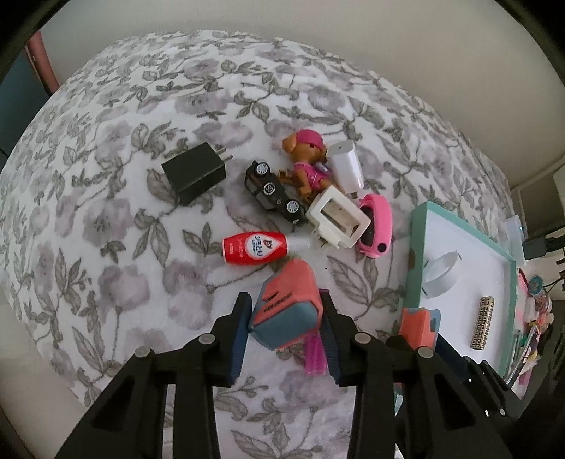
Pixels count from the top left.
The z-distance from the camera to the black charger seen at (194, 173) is 176 millimeters.
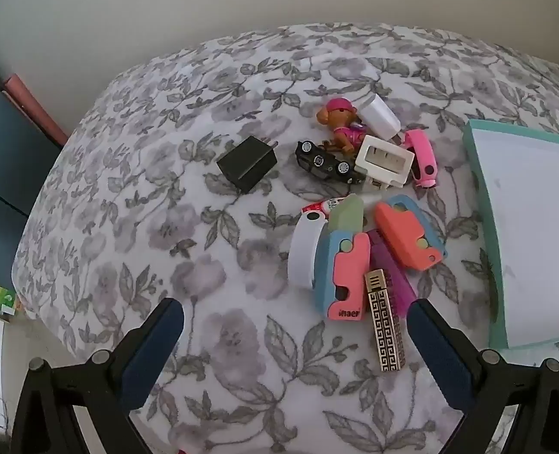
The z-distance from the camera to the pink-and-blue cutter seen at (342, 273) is 194 millimeters.
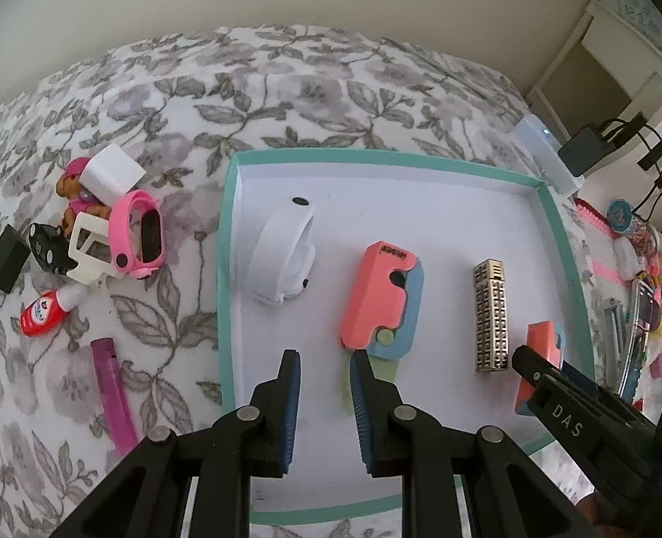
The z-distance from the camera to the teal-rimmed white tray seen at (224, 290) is 152 millimeters.
